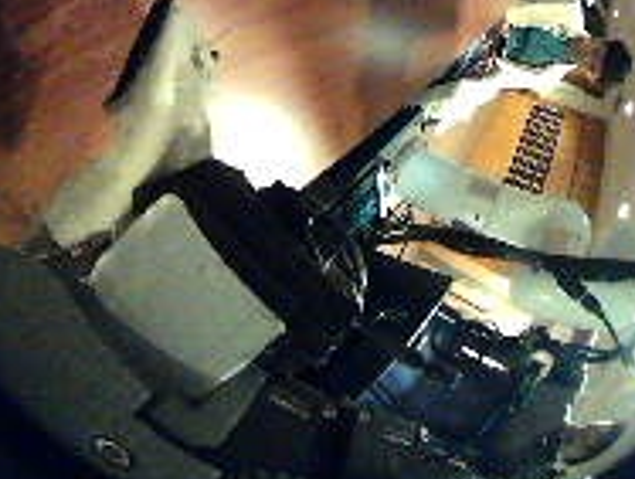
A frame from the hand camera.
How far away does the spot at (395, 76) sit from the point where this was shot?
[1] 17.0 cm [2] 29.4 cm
1

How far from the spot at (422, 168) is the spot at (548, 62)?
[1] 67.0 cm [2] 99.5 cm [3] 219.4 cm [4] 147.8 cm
2

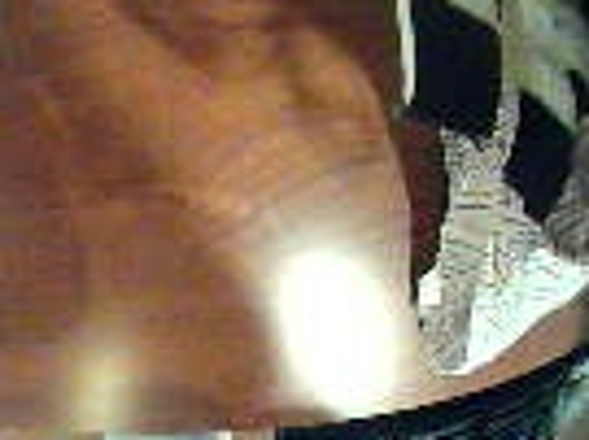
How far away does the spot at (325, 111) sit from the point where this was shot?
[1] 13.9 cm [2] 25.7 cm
1

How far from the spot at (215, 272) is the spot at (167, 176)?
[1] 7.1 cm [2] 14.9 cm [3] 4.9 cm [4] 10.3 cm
3

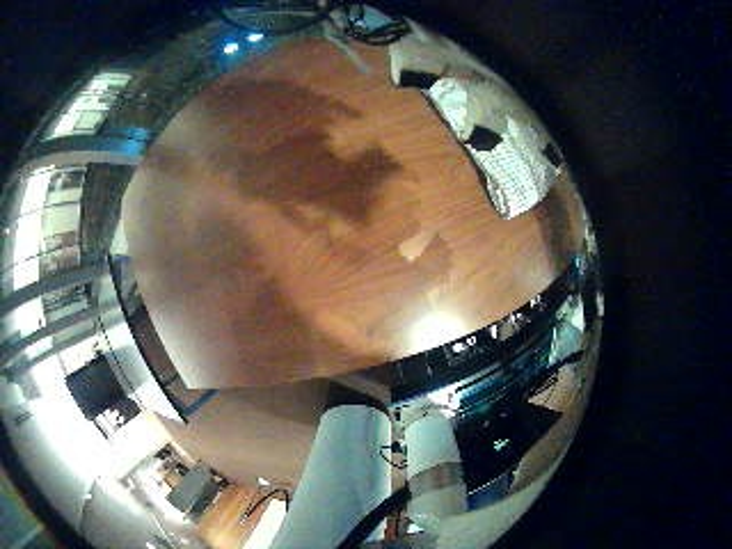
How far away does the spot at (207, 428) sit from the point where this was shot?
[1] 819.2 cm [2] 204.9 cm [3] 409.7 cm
2

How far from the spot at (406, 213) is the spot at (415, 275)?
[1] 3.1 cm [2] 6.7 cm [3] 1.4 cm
2

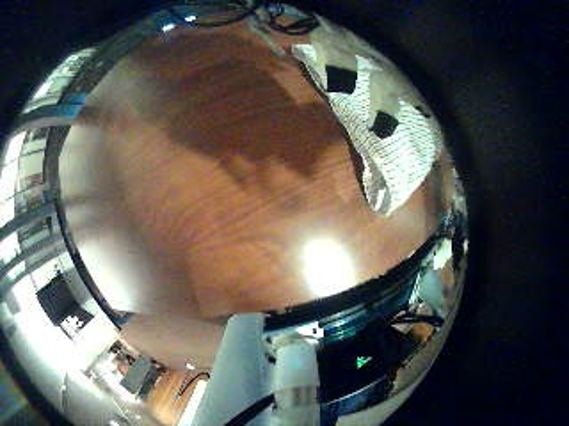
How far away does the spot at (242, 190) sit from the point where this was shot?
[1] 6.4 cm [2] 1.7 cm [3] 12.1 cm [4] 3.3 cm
3

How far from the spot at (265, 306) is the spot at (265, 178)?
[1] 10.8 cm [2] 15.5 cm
2

